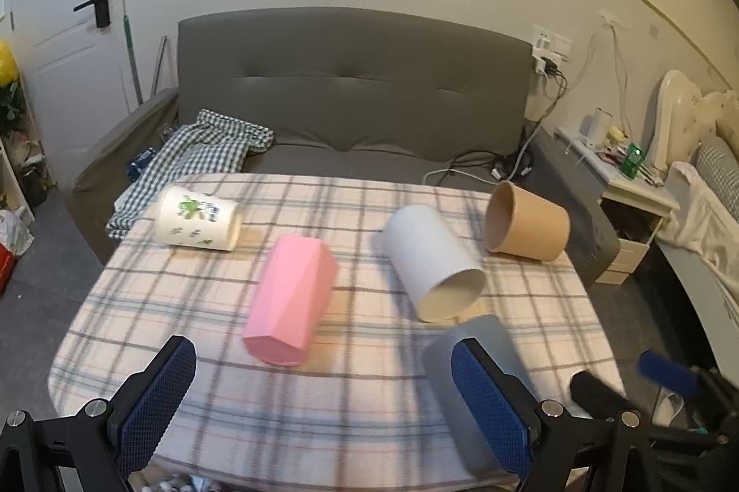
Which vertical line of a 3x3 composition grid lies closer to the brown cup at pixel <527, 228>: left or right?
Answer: right
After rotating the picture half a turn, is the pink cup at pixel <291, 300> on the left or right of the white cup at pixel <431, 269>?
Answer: right
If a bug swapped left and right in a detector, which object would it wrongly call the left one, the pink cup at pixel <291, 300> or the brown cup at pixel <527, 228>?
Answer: the brown cup
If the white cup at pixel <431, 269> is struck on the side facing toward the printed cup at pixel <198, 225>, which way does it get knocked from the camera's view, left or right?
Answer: right
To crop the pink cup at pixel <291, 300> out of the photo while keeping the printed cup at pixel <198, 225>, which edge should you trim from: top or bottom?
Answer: bottom
